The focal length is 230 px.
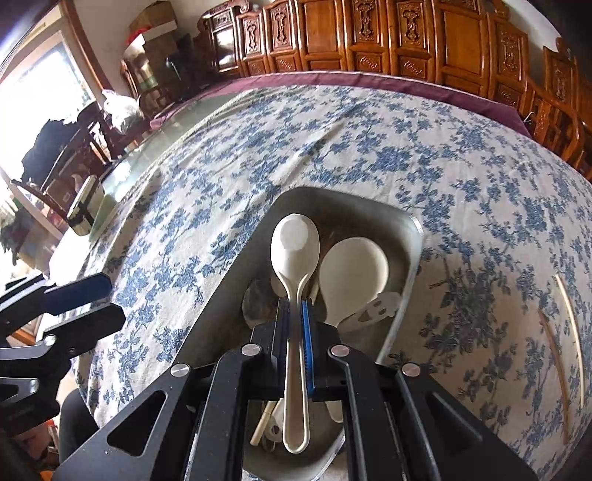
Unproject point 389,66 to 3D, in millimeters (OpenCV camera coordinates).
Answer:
(448, -871, 750)

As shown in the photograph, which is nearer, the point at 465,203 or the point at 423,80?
the point at 465,203

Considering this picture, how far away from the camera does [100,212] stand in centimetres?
40.4

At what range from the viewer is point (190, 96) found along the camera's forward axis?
3.959 feet

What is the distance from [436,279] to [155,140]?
29.81 inches

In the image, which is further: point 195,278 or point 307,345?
point 195,278

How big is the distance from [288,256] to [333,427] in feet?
0.441

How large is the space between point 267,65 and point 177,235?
1342 millimetres

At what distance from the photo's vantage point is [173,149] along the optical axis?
0.447 m

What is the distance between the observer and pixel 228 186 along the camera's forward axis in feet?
1.003

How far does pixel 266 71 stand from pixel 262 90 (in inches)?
33.36

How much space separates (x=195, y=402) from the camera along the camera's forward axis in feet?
0.198

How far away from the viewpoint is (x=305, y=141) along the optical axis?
32.9 centimetres

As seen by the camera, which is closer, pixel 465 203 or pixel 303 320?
pixel 303 320

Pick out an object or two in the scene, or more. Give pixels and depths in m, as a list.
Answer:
- cream plastic spoon (294, 251): 0.133 m

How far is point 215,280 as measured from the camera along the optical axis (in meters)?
0.226

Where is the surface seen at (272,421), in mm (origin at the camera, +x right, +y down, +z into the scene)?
(-15, 118, 123)

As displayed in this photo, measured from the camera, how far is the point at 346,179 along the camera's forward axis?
26.4 centimetres
